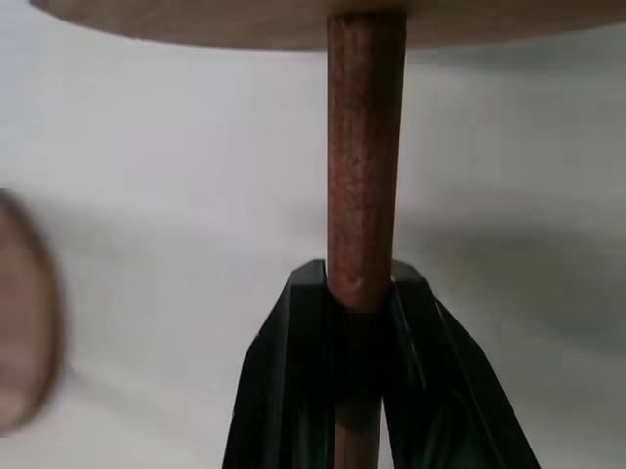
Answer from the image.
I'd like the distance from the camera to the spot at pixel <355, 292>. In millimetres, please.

71 mm

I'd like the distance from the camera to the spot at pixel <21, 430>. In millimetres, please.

219 mm

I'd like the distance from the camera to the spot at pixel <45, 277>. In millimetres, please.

194 mm

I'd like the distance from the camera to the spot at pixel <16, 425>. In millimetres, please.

217 mm

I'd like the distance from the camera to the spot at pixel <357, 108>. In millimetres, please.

64 mm

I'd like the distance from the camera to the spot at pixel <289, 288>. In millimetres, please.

77 mm

